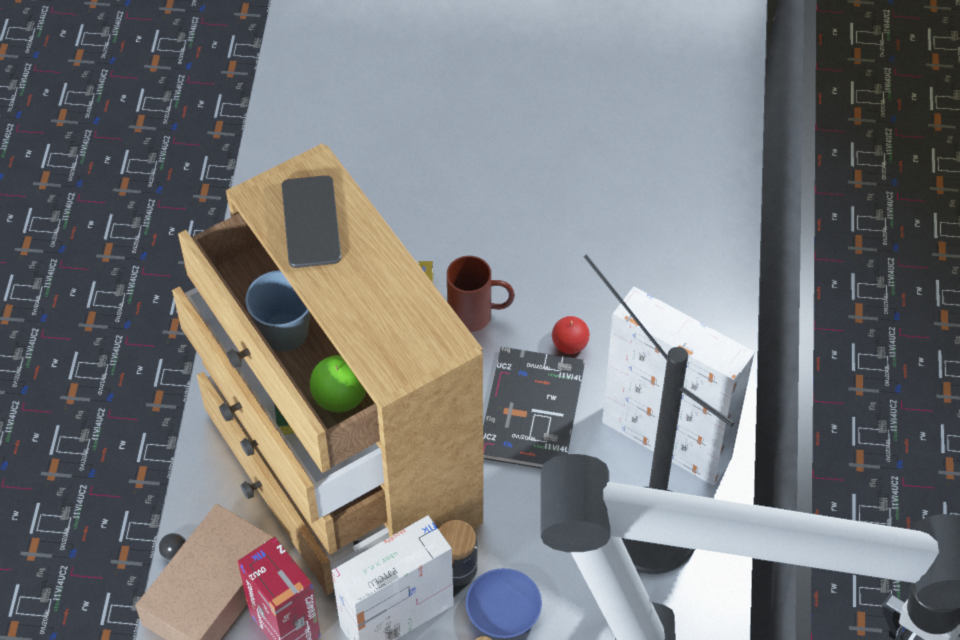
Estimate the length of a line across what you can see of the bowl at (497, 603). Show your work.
Physical span ≈ 10.9 cm
Opposite edges: (466, 603), (541, 603)
Span in the image = 541 - 466 = 75 px
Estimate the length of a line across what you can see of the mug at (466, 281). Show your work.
Physical span ≈ 9.9 cm
Opposite edges: (451, 263), (491, 310)
Span in the image = sqrt((491 - 451)^2 + (310 - 263)^2) = 62 px
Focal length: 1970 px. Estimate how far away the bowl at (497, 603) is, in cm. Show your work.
Distance from the camera = focal length * physical span / span in the image = 1970 * 10.9 / 75 = 286.3 cm
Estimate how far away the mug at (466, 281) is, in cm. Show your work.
Distance from the camera = focal length * physical span / span in the image = 1970 * 9.9 / 62 = 314.6 cm
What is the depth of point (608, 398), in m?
2.992
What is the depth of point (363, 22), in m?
3.517
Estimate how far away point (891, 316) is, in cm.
419.6
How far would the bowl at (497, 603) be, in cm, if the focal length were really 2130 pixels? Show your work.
Distance from the camera = focal length * physical span / span in the image = 2130 * 10.9 / 75 = 309.6 cm
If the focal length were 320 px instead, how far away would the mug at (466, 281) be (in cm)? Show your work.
Distance from the camera = focal length * physical span / span in the image = 320 * 9.9 / 62 = 51.1 cm
